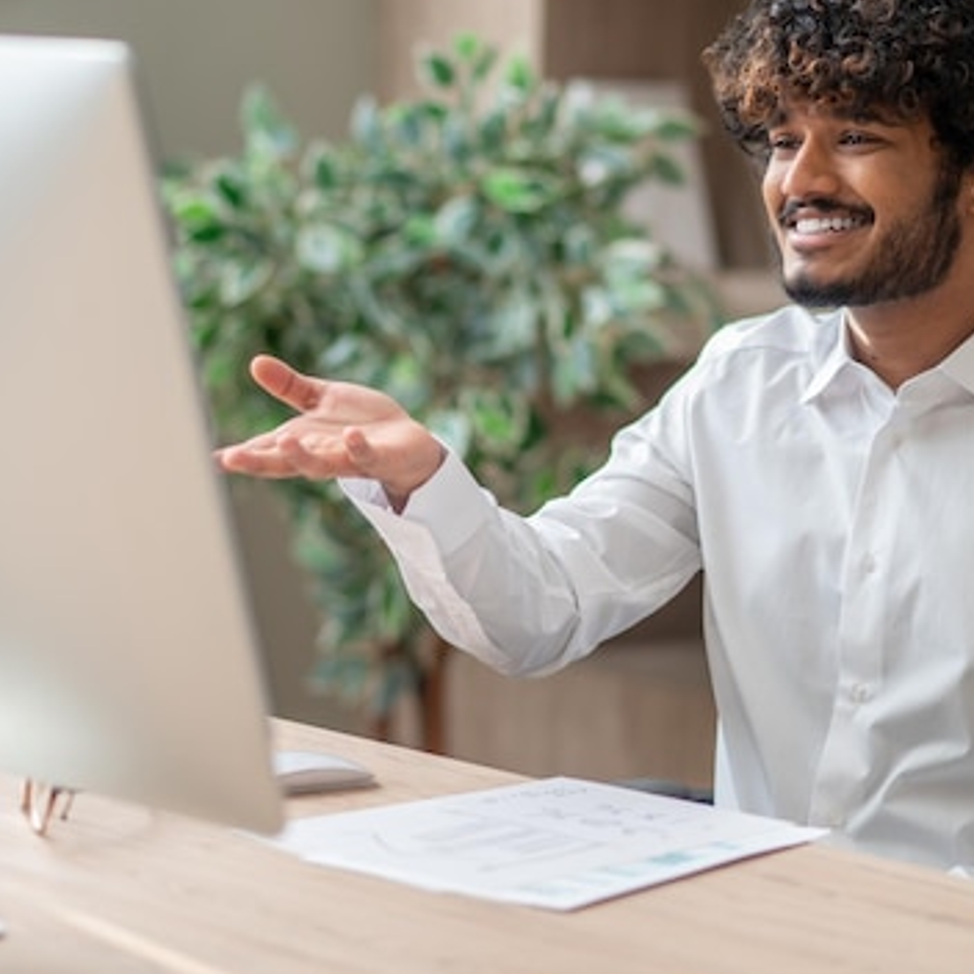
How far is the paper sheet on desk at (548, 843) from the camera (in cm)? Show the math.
Edges: (276, 840), (817, 840)
True span: about 31.8 cm
Span in the image = 817 - 276 = 541 px
Focal length: about 4170 px
Depth = focal length * true span / span in the image = 4170 * 31.8 / 541 = 245.1 cm
